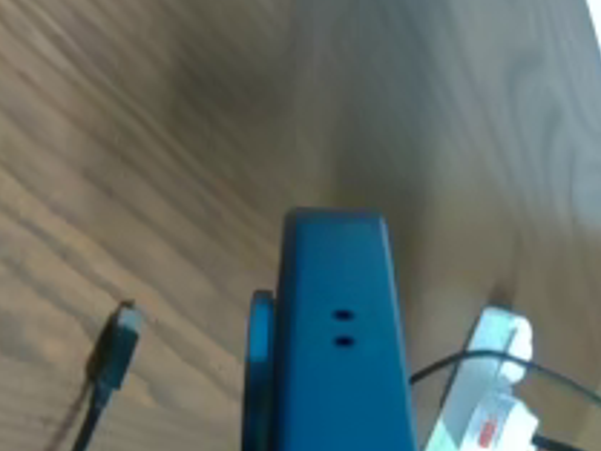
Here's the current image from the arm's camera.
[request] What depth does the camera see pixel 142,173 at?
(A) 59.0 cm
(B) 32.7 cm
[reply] (B) 32.7 cm
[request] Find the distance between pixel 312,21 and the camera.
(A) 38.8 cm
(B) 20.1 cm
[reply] (A) 38.8 cm
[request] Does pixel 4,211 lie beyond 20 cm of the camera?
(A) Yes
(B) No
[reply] (A) Yes
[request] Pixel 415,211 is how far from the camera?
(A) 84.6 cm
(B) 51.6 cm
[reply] (B) 51.6 cm
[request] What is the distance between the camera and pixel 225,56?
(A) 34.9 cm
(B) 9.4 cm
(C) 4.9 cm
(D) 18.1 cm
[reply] (A) 34.9 cm
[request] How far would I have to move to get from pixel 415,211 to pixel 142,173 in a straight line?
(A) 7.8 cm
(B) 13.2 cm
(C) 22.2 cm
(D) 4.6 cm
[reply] (C) 22.2 cm
